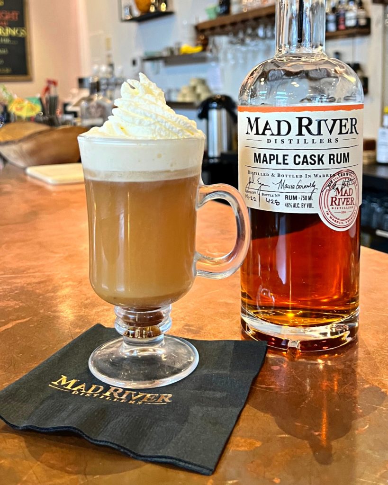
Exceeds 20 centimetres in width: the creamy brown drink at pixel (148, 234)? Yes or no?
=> no
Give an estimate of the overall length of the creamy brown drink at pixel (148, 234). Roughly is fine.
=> 19 centimetres end to end.
